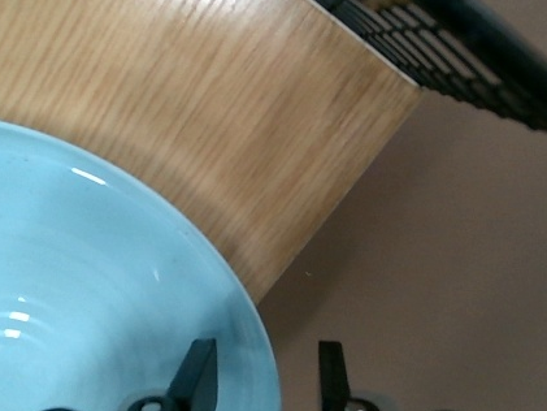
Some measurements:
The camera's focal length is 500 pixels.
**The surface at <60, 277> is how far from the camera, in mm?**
163 mm

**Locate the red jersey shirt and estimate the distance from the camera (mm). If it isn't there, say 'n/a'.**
n/a

